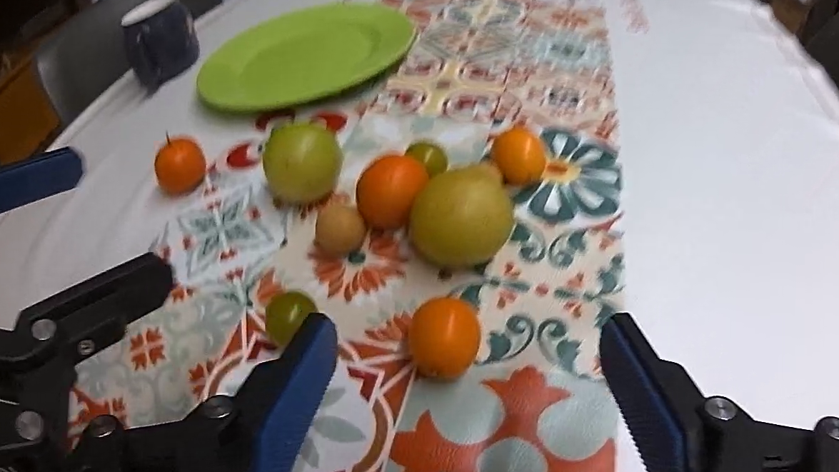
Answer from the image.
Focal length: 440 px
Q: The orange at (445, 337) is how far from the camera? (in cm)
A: The orange at (445, 337) sits about 17.2 centimetres away.
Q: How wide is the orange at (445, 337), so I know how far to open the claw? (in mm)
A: Approximately 31 millimetres.
